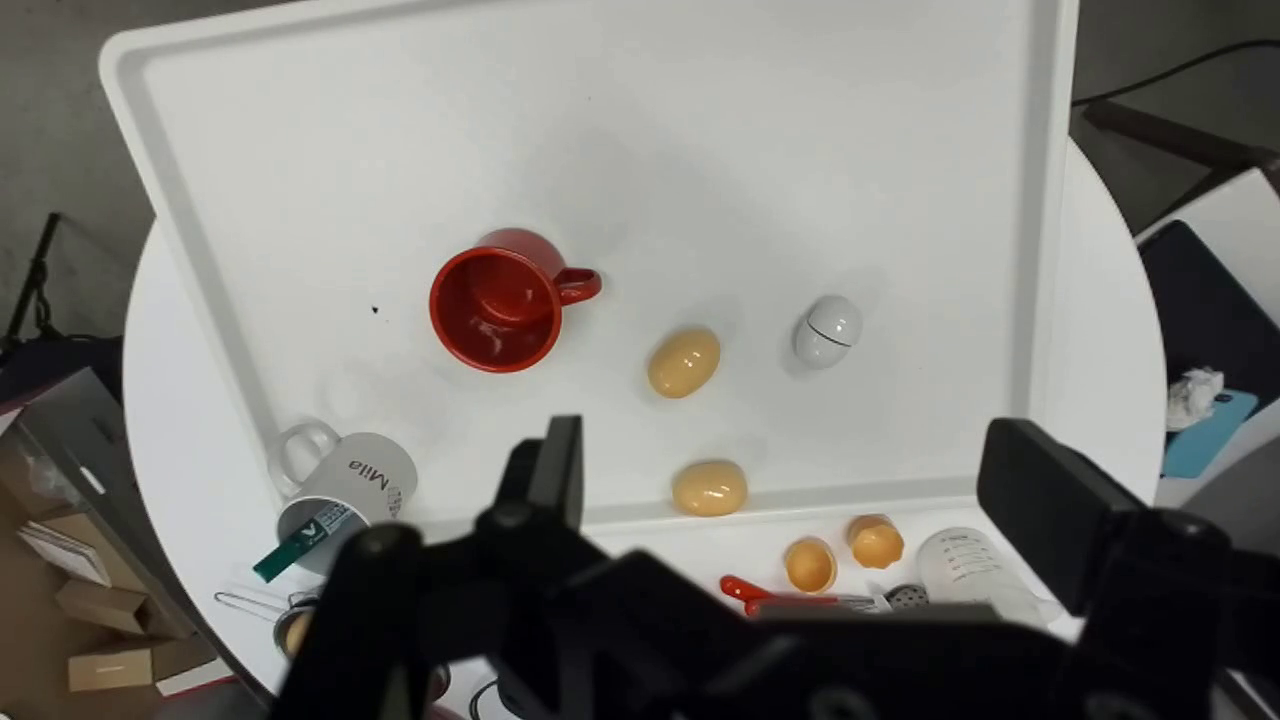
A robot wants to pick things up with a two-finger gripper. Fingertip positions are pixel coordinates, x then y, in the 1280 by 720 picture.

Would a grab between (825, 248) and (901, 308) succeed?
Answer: No

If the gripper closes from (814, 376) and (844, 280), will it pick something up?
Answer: Yes

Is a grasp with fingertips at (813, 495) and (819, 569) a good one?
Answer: No

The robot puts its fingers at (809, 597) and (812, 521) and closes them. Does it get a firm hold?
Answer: Yes

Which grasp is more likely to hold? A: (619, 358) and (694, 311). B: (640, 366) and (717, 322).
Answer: B

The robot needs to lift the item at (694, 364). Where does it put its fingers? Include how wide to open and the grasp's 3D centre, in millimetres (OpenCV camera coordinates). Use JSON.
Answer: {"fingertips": [[653, 327], [710, 387]], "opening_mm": 70, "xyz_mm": [32, -3, 587]}

